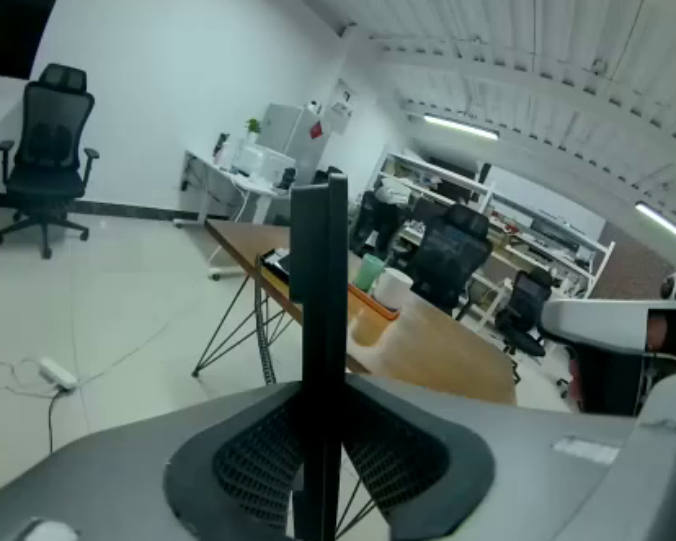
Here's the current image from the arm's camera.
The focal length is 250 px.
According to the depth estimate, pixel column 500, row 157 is 3.21 metres from the camera.
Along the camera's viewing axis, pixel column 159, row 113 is 1.40 metres out.
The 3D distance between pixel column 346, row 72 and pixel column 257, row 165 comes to 1.85 metres.
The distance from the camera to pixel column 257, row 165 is 1.46 metres.
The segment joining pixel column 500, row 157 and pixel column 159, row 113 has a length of 4.33 metres.
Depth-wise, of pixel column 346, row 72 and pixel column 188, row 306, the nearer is pixel column 188, row 306.
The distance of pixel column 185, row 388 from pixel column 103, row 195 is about 1.74 metres.
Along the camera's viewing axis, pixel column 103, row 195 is 1.40 metres out.
